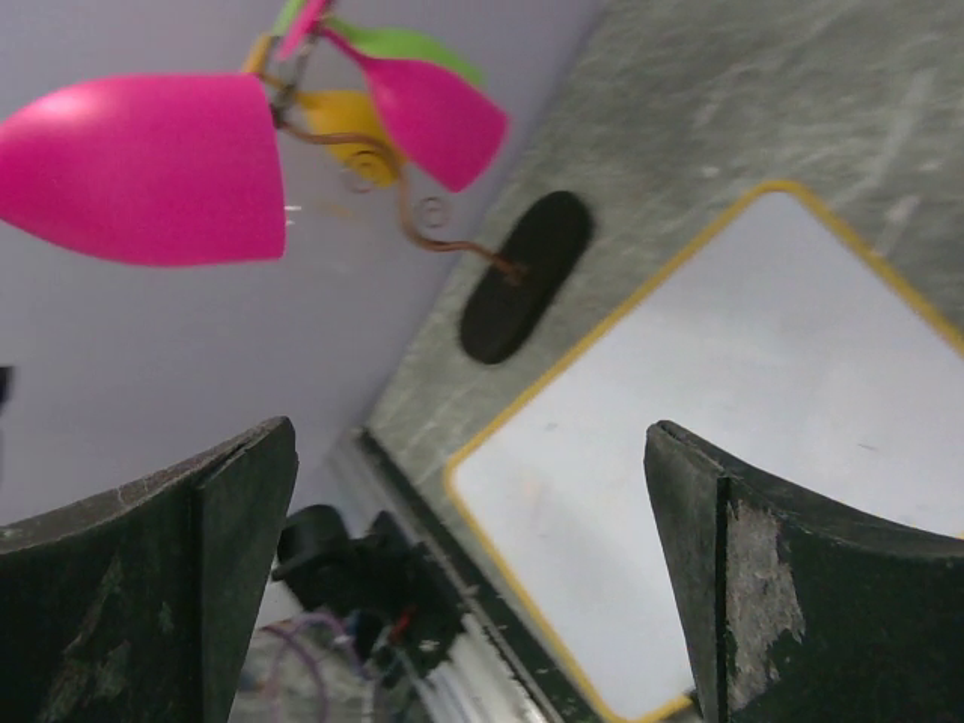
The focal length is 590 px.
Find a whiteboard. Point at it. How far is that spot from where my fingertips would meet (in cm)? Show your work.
Where the fingertips would meet: pixel (480, 424), depth ~ 14.9 cm
Whiteboard: pixel (777, 339), depth ~ 33.2 cm
Forward = object depth - fingertip depth = 33.2 - 14.9 = 18.3 cm
Right of the fingertips ~ 16.3 cm
Down from the fingertips ~ -2.7 cm
Distance = sqrt(forward**2 + right**2 + down**2) = sqrt(18.3**2 + 16.3**2 + (-2.7)**2) = 24.7 cm
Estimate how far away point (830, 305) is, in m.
0.320
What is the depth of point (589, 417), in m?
0.382
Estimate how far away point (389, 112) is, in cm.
45.9
